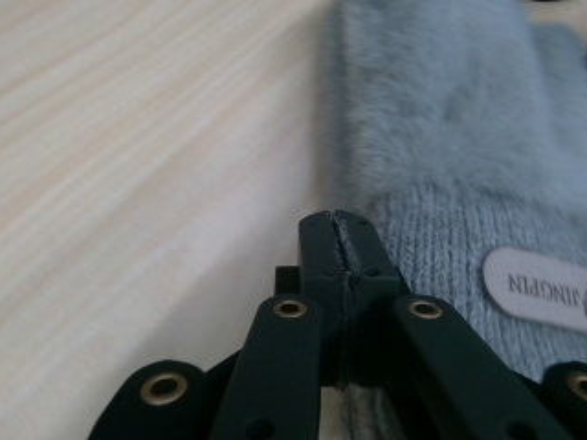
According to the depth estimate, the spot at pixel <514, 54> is 17.6 cm from the camera.
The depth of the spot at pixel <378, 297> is 8.2 cm.
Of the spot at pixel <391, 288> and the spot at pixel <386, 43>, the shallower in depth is the spot at pixel <391, 288>.
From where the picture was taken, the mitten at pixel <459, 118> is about 16.1 cm away.
